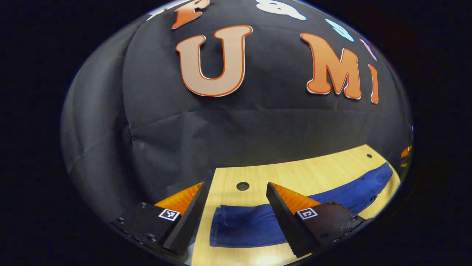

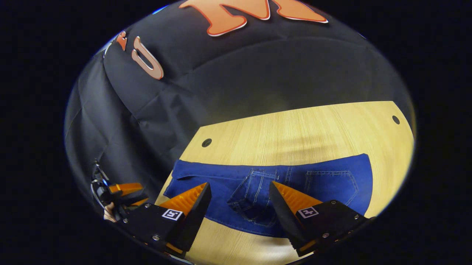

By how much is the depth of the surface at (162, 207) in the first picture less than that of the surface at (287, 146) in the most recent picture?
24.7cm
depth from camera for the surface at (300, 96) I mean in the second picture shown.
about 34.9cm
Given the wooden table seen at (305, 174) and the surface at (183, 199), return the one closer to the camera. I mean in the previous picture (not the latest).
the surface at (183, 199)
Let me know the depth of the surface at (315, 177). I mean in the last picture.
about 17.3cm
